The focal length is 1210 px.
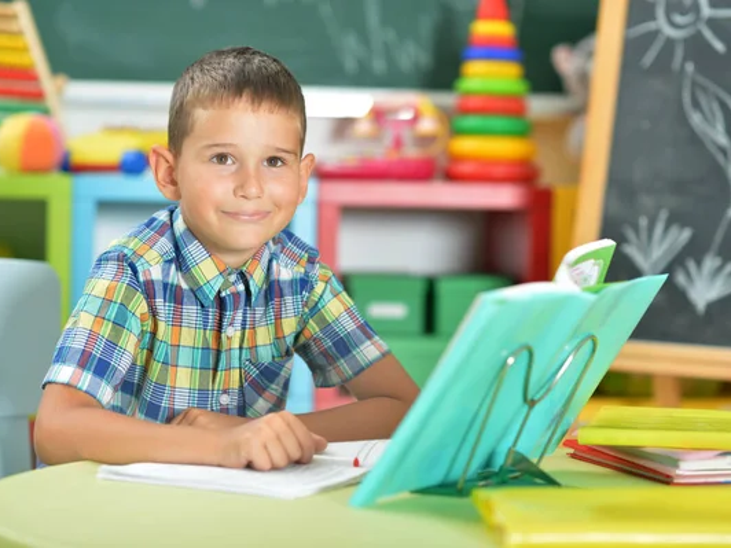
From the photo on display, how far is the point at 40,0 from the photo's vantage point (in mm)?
3301

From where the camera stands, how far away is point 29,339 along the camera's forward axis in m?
1.36

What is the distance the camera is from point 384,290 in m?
3.06

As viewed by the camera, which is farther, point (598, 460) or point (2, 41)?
point (2, 41)

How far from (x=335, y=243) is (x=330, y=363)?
155cm

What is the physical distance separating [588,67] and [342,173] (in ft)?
2.36

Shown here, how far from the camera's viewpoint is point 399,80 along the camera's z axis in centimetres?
344

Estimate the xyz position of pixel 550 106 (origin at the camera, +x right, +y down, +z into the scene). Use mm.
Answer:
(531, -482, 3459)

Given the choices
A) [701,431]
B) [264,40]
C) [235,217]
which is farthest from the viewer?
[264,40]

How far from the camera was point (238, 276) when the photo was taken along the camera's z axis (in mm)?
1386

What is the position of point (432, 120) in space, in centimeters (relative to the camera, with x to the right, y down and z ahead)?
(18, -41, 323)

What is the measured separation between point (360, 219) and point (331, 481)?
8.76 ft

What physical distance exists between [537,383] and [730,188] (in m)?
2.01

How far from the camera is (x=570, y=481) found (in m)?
0.96

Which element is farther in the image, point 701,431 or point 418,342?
point 418,342

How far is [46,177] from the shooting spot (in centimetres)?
290

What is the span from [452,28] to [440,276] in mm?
780

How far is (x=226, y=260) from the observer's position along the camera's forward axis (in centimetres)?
138

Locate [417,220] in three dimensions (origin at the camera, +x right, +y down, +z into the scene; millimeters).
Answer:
(151, -157, 3540)

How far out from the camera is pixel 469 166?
309cm

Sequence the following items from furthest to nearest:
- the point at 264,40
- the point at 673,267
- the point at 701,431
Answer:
the point at 264,40 > the point at 673,267 > the point at 701,431

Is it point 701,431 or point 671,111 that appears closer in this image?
point 701,431

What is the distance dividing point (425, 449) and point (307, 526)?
103 millimetres
